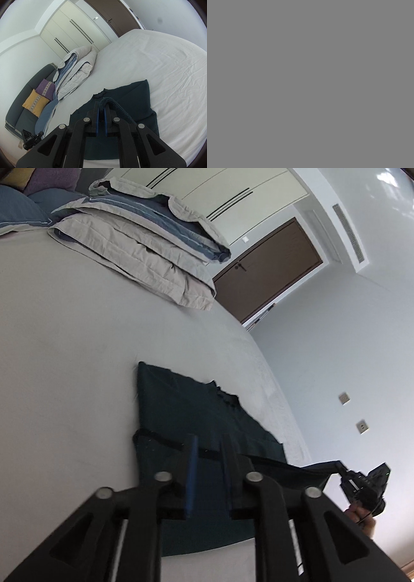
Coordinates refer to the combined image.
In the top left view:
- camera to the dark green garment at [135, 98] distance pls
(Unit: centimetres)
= 28.0
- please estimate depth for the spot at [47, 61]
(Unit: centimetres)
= 195.4
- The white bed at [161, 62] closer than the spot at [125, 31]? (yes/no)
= yes
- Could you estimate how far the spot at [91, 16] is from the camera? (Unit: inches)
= 77.0
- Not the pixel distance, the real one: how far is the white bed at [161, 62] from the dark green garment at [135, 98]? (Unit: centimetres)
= 22.2
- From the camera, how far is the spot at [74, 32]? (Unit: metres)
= 1.943
